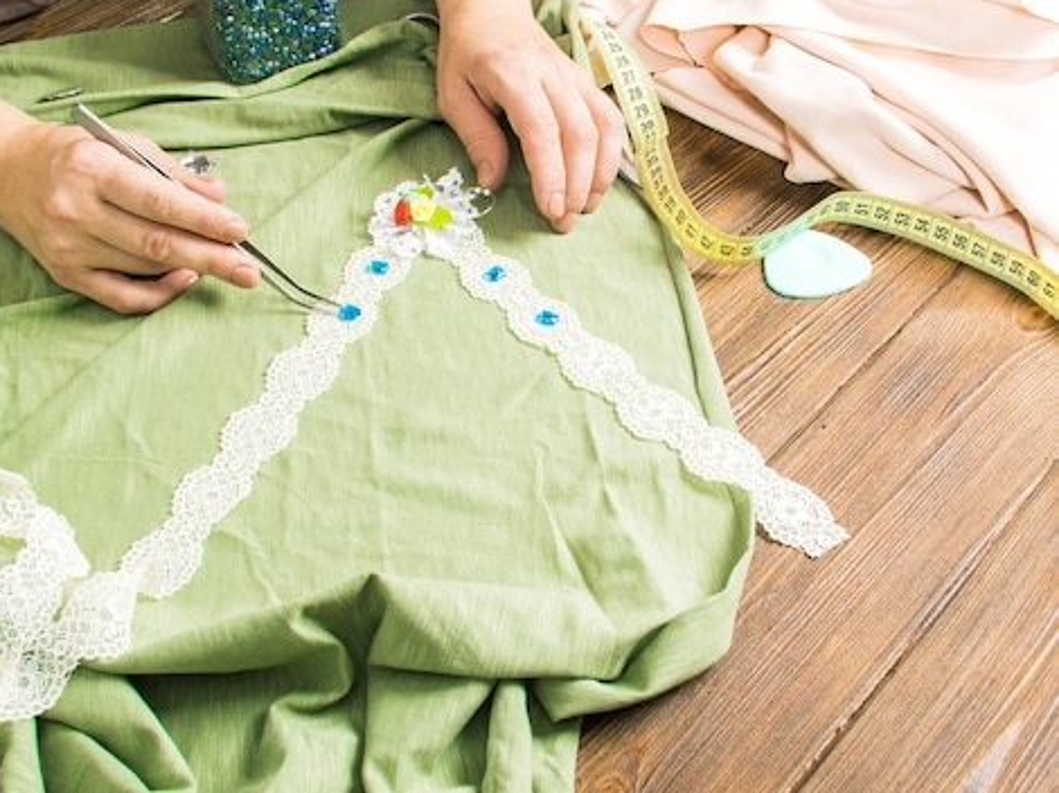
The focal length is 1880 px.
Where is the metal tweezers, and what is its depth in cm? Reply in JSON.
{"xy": [242, 246], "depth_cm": 85.8}
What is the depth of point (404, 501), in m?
0.776
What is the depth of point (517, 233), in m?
0.876
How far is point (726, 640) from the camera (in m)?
0.734
